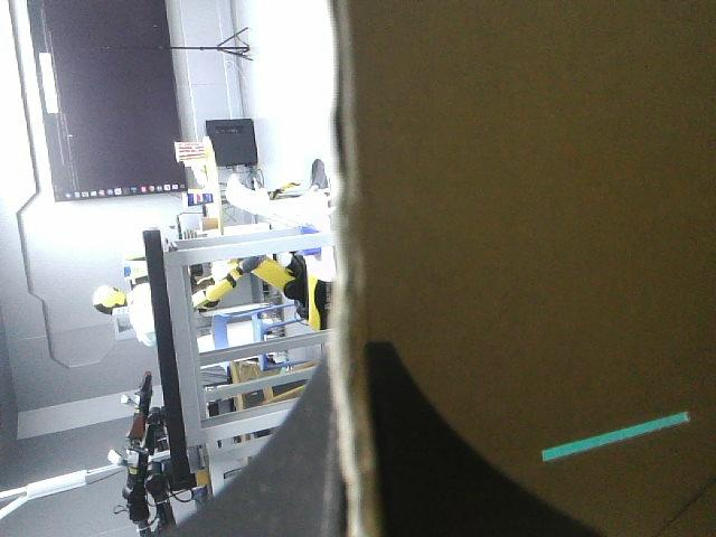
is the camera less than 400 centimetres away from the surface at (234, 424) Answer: Yep.
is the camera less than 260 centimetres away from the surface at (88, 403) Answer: Nope.
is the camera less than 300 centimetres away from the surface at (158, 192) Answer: Nope.
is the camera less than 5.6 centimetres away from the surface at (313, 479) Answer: Nope.
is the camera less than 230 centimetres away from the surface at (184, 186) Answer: Nope.
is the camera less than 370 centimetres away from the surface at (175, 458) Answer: Yep.
